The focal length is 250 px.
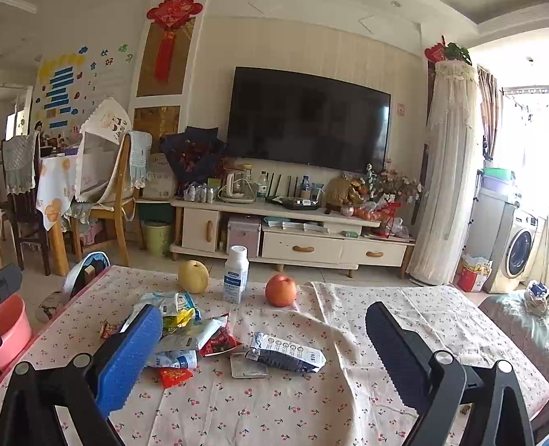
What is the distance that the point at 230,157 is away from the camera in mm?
1808

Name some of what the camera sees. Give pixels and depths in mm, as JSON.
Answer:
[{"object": "red wrapper", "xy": [176, 376], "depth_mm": 319}, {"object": "dark snack bag", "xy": [286, 356], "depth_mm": 384}]

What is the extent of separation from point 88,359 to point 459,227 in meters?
2.07

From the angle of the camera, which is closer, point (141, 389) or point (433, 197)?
point (141, 389)

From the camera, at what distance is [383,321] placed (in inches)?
3.57

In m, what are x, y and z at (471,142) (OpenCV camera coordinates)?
(1.445, -0.606, 1.347)

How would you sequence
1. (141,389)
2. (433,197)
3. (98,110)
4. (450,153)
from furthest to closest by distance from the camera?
(433,197), (450,153), (98,110), (141,389)

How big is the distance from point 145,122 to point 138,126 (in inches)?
2.92

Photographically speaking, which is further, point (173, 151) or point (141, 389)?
point (173, 151)

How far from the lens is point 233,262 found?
0.56m

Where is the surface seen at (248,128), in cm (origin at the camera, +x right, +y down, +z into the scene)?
(-18.5, -68.7, 173.2)

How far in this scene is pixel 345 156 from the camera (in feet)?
5.99

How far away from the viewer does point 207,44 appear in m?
1.58

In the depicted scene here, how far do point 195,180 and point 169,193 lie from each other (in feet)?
0.72

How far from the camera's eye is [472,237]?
1821 millimetres

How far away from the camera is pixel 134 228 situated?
1795 millimetres

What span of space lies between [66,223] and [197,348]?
164.2cm

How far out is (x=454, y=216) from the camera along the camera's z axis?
1.52 meters
